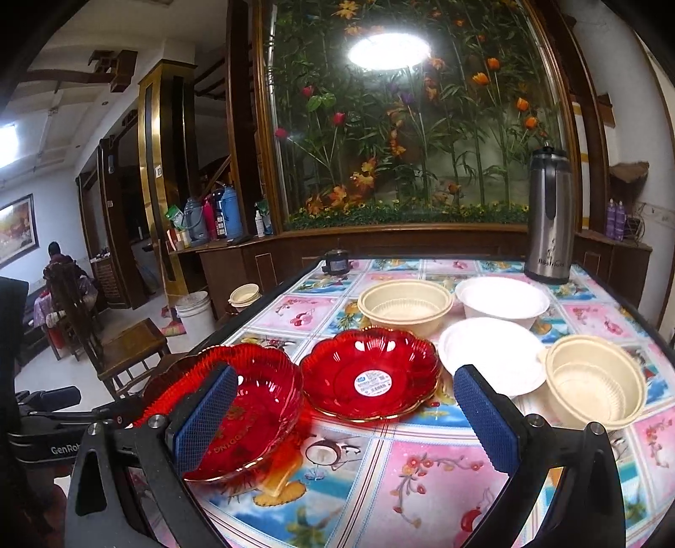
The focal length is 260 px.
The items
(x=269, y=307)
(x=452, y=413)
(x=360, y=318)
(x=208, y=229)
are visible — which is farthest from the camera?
(x=208, y=229)

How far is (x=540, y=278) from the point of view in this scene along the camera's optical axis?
0.46m

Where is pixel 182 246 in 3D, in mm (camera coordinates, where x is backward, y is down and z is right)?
(-1705, -338, -1255)

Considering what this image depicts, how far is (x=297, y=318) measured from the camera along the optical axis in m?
0.46

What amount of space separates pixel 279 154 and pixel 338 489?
1639 millimetres

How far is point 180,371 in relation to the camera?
0.28 meters

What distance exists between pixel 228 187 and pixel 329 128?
811 mm

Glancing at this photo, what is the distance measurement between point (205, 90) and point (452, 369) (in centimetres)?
431.8

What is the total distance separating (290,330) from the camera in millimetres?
422

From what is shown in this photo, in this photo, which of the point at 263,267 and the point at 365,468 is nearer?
the point at 365,468

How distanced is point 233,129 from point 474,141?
1.45 m

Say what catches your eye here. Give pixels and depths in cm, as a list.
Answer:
- sticker (371,375): 29.7 cm
- steel thermos (549,219): 40.4 cm

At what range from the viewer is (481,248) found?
46.99 inches

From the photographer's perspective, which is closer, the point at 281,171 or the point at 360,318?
the point at 360,318

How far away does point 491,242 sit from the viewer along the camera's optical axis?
1.17m

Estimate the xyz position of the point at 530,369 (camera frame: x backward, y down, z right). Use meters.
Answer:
(-0.215, 0.084, 0.198)

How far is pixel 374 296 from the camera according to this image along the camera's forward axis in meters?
0.43

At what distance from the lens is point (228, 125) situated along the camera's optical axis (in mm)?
1321
